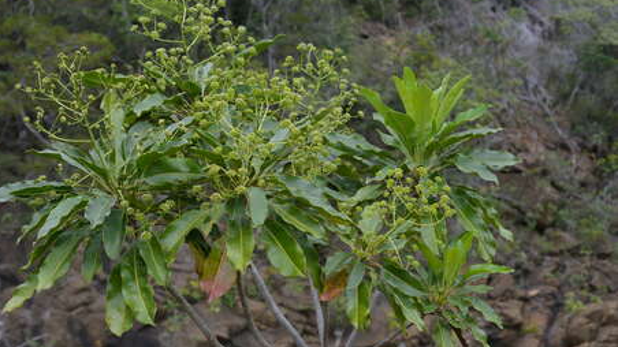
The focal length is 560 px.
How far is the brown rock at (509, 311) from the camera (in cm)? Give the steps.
Edge pixels: (494, 307), (523, 307)
Physical size ~ 29.8 cm
Size in the image = 523 - 494 = 29 px
Distance from the camera = focal length * physical size / size in the image = 560 * 29.8 / 29 = 575.4 cm
